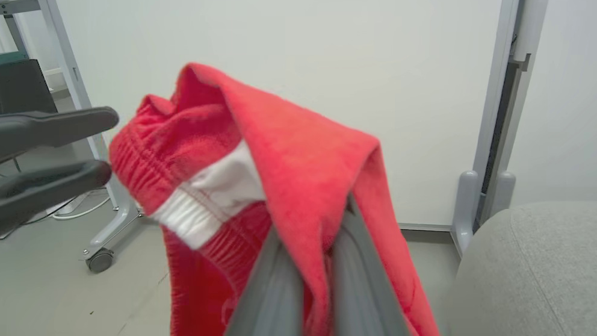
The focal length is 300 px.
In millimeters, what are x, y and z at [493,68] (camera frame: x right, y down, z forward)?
(389, -198, 546)

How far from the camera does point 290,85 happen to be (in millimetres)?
661

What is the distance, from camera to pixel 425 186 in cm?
70.6

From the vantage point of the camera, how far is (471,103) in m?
0.588

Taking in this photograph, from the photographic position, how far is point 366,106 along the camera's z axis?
0.644 meters

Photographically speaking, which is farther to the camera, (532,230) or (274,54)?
(274,54)

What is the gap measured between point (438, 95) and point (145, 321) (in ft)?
2.681

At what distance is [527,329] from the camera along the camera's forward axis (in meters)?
0.268

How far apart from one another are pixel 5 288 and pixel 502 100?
4.376 feet

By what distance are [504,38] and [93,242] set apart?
3.621 ft

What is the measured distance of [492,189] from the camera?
0.670 m

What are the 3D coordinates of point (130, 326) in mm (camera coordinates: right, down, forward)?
(-376, 354, 689)

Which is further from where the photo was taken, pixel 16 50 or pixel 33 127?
pixel 16 50

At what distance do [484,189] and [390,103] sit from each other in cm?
32.1

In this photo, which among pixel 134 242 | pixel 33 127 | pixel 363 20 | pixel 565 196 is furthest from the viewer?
pixel 134 242

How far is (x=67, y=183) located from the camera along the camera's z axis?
0.478ft

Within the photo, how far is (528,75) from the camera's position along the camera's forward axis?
53.4 cm

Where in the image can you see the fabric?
(275, 144)
